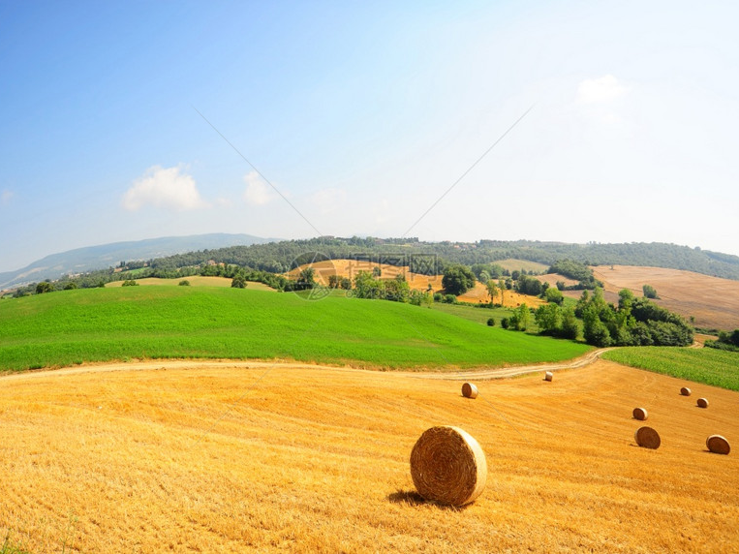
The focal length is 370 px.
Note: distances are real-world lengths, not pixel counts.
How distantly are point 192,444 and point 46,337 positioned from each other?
106ft

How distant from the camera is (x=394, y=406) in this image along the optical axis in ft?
68.2

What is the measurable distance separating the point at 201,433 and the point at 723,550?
15510 millimetres

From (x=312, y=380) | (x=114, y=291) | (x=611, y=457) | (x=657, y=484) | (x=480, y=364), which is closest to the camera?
(x=657, y=484)

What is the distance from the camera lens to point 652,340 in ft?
235

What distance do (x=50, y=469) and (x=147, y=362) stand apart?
73.6 ft

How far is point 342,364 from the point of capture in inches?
1346

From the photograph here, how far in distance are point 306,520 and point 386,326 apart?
4111 centimetres

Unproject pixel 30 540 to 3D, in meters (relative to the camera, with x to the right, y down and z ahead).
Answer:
(-6.48, 5.05, 6.92)

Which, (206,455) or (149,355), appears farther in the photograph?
(149,355)

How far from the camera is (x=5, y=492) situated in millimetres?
8411

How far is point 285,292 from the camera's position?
65971 millimetres

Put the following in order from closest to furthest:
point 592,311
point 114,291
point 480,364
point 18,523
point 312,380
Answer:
1. point 18,523
2. point 312,380
3. point 480,364
4. point 114,291
5. point 592,311

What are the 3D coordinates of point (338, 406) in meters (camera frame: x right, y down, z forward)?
(-1.71, 7.03, 19.91)

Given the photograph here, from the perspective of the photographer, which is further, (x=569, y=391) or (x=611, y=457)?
(x=569, y=391)

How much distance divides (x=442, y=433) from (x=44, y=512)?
935 centimetres

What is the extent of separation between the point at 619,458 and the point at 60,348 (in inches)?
1504

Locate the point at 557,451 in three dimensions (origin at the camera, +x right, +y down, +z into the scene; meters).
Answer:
(7.31, 6.86, 14.55)

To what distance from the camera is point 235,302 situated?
165 feet

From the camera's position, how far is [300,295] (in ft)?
205

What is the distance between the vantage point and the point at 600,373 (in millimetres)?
43171

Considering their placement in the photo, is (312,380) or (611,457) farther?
(312,380)

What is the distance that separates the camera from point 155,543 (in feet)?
23.5
